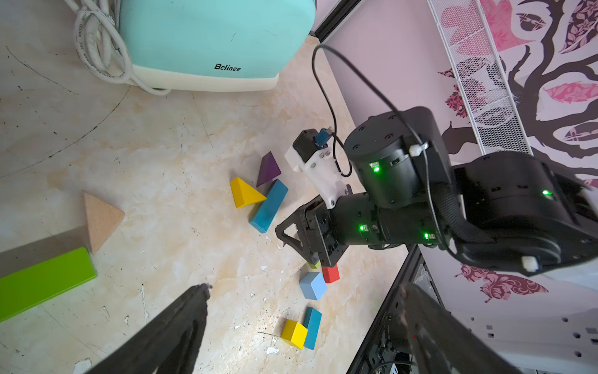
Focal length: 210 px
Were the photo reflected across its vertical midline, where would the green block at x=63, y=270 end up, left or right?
Right
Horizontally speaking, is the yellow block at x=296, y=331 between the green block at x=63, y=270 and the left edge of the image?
No
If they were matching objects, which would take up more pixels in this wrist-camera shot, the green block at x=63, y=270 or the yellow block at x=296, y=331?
The green block
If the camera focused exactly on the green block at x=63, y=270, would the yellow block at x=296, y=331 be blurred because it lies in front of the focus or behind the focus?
Behind the focus
